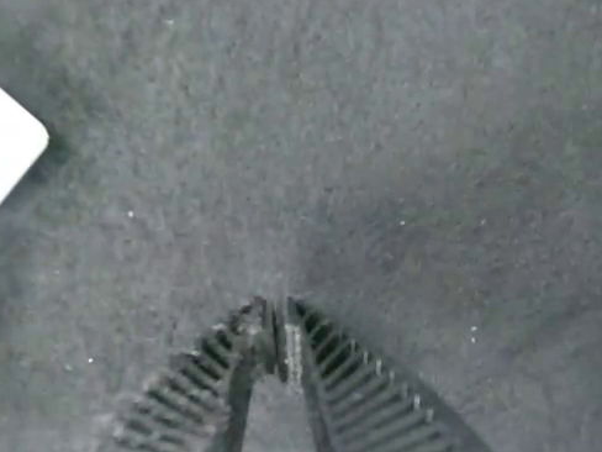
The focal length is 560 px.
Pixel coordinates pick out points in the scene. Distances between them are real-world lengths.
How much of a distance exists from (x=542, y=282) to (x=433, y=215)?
32 mm

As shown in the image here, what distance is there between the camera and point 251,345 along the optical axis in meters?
0.112

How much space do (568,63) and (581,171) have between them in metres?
0.025

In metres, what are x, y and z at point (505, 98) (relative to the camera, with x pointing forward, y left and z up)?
(0.126, -0.046, 0.029)

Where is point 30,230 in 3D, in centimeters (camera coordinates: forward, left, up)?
(13.3, 6.3, -0.1)

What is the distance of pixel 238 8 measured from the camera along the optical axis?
4.79 inches

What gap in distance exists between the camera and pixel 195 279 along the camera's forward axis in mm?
136

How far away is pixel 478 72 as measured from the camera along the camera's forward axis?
0.124 m

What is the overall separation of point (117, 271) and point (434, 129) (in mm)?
82

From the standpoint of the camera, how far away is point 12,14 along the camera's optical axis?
12.3 centimetres

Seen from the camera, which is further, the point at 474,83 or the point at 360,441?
the point at 474,83

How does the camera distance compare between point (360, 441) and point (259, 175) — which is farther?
point (259, 175)

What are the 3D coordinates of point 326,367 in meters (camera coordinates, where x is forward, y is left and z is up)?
(0.105, -0.005, -0.027)

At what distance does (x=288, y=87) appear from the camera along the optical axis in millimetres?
125

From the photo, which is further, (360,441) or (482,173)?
(482,173)

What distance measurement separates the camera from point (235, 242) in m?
0.134

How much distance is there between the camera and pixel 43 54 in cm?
12.4

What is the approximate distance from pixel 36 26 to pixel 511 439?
15.1 cm

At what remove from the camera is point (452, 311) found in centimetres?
13.7

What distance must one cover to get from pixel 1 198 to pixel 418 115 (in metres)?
0.096
